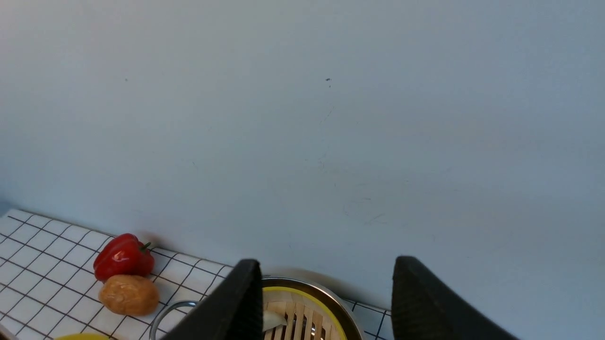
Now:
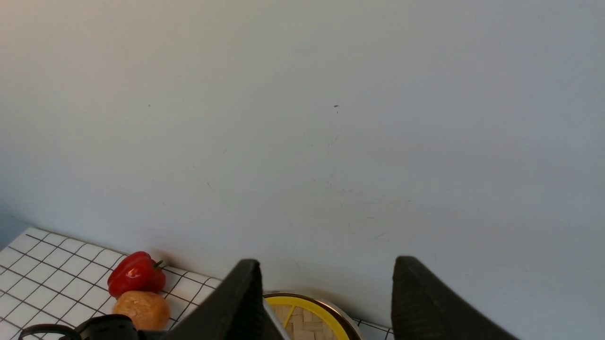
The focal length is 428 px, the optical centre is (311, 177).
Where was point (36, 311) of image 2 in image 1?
[20, 297]
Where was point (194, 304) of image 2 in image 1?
[185, 287]
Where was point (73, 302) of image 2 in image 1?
[59, 286]
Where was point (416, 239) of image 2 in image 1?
[414, 221]
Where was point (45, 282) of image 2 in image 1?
[29, 266]
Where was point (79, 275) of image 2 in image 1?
[65, 258]
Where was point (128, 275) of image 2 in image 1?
[114, 258]
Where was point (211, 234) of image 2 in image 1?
[200, 216]
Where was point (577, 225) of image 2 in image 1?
[587, 207]
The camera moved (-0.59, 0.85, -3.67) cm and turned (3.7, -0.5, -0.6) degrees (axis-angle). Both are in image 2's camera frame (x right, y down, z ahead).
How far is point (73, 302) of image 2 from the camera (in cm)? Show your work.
In image 1: (59, 286)
Lens distortion: small
Without the rotation = (59, 286) rotated by (-3.7, 0.5, 0.6) degrees = (58, 313)
Parallax in x = 58 − 73 = -15 px
Pixels from centre = 58 − 311 = -253 px
Depth = (focal length × move right − pixels from centre × move ahead) / parallax = (428 × (-0.59) − (-253) × (-3.67)) / (-15) = (-252.52 − 928.51) / (-15) = -1181.03 / (-15) = 78.7 cm
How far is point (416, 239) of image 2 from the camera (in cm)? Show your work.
In image 1: (414, 221)
Lens distortion: small
Without the rotation = (414, 221) rotated by (-3.7, 0.5, 0.6) degrees = (418, 250)
Parallax in y = 250 − 239 = 11 px
Pixels from centre = 250 − 177 = 73 px
Depth = (focal length × move down − pixels from centre × move ahead) / parallax = (428 × 0.85 − 73 × (-3.67)) / 11 = (363.8 − (-267.91)) / 11 = 631.71 / 11 = 57.4 cm
